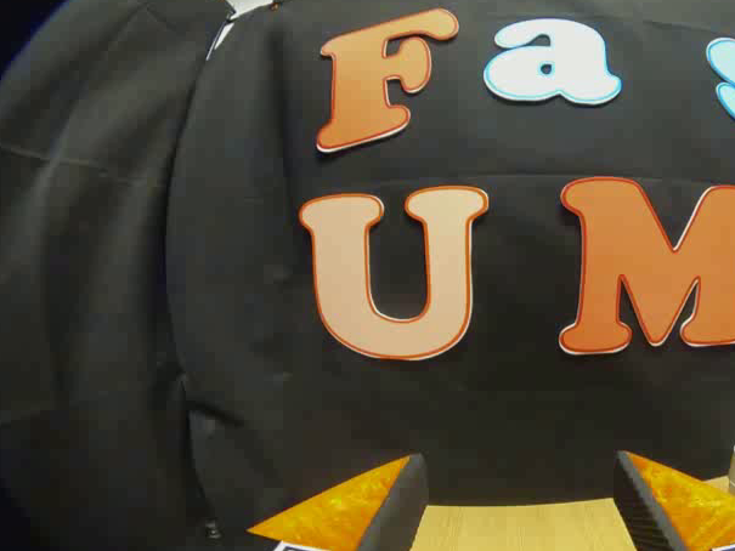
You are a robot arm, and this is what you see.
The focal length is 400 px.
How far is the spot at pixel (x=393, y=198) from where the picture was taken?
23.3 inches
Compute the depth of the spot at pixel (x=403, y=115) in camera coordinates.
22.4 inches
40 inches — is the spot at pixel (x=207, y=182) closer than that to the camera? Reply YES or NO.
YES
Based on this photo, what's the distance between the spot at pixel (x=286, y=422) and the spot at pixel (x=403, y=115)?
25.2 inches
What is the true 3D distance from the spot at pixel (x=530, y=192) to the spot at pixel (x=433, y=126)?
7.5 inches
The spot at pixel (x=337, y=146) from the spot at pixel (x=207, y=182), distance?
10.0 inches
